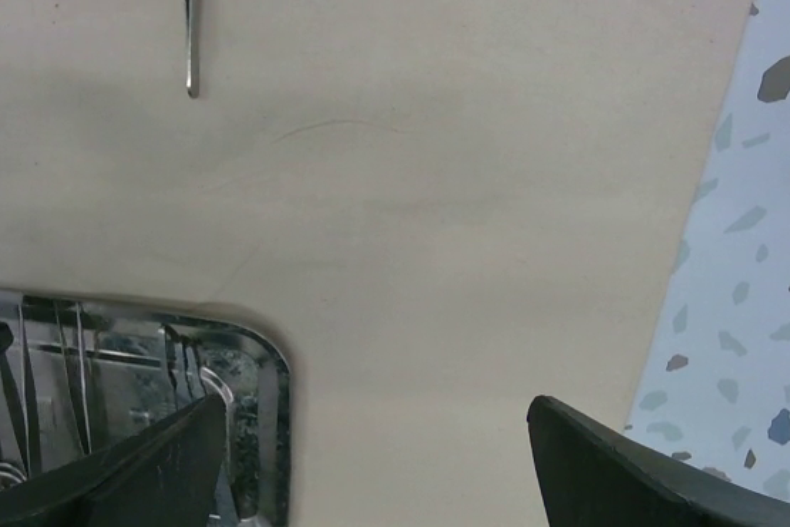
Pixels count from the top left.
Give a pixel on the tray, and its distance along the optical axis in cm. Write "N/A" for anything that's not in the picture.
<278, 419>, 31.2 cm
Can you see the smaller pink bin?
no
